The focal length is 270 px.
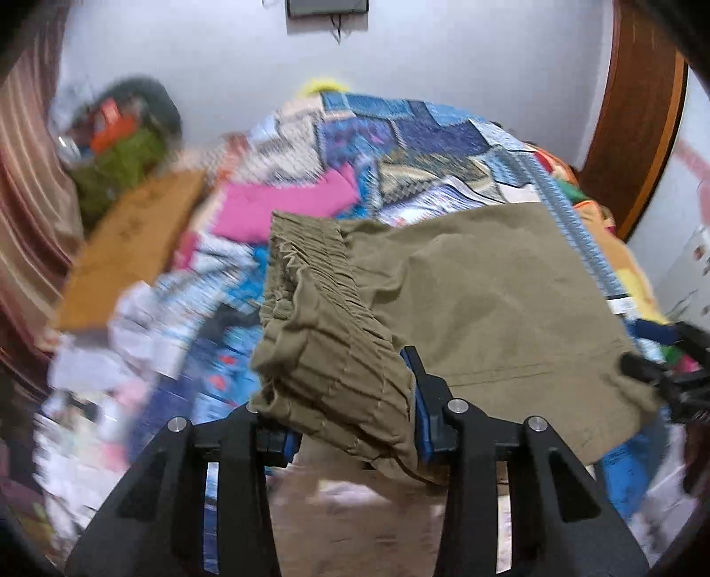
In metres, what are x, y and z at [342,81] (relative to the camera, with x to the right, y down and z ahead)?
(-0.079, -1.117, 1.189)

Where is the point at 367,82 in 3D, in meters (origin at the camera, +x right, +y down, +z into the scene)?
(0.058, -1.130, 1.208)

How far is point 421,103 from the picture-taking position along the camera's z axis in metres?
0.68

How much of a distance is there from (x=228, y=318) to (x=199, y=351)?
5.8 centimetres

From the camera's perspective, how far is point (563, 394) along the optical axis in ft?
0.43

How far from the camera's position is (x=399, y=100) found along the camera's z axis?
690 mm

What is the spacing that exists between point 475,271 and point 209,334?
0.903ft

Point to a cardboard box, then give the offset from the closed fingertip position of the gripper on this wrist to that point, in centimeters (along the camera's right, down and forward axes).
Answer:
[133,249], offset (-46.6, -11.2, 29.5)

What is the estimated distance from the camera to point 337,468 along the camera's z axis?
0.13 m

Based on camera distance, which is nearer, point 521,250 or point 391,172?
point 521,250

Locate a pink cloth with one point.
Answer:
[284, 204]

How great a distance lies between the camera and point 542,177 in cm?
45.5

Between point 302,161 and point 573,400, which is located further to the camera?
point 302,161

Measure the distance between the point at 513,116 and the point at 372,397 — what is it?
6.900 ft

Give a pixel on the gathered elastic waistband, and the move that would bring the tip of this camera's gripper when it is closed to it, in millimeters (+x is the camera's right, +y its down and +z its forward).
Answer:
[320,329], offset (-10, -23, -54)

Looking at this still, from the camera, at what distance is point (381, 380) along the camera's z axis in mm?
82

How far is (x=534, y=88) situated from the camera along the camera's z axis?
1201 millimetres

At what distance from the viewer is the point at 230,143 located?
2.670 ft

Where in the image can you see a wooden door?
(635, 124)

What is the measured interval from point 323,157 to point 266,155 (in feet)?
0.44

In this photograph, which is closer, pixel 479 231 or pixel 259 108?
pixel 479 231
